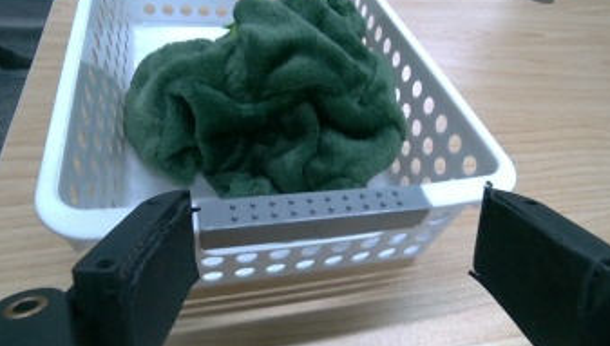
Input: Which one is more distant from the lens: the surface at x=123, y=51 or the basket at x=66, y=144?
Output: The surface at x=123, y=51 lies farther out.
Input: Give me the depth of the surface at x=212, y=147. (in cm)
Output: It's roughly 19.4 cm from the lens.
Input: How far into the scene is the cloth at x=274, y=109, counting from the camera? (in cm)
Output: 19.3 cm from the camera.
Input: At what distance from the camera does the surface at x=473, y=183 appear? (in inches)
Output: 5.9 in, roughly.
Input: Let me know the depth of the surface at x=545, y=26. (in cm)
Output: About 45.9 cm from the camera.
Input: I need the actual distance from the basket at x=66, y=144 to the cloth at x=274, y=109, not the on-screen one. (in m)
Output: Best guess: 0.092 m.
